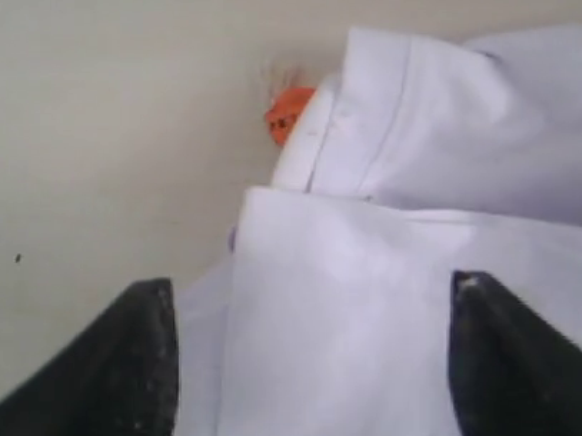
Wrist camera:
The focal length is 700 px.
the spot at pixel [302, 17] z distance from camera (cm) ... 25.5
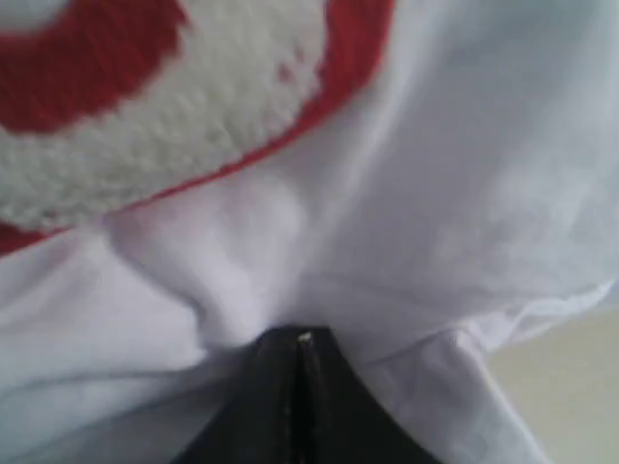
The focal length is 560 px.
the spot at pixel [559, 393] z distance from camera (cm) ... 14.6
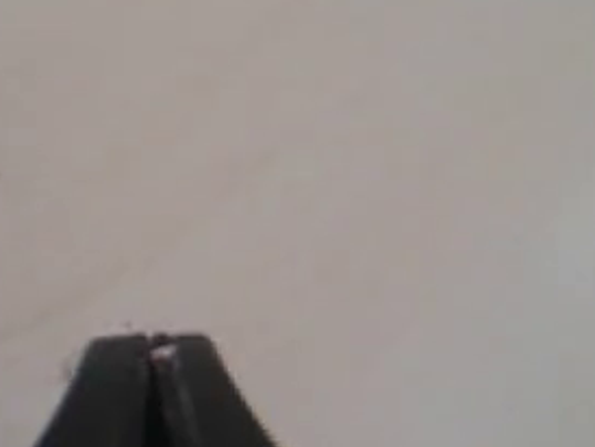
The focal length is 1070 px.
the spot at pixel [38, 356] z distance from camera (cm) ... 14.7
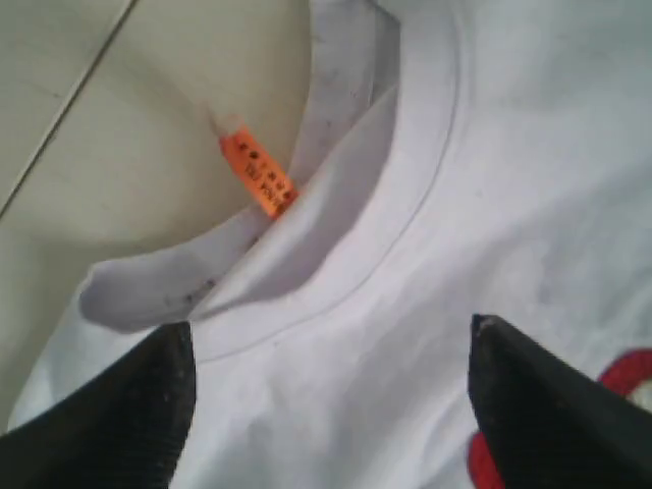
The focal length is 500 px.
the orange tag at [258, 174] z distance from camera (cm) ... 18.0
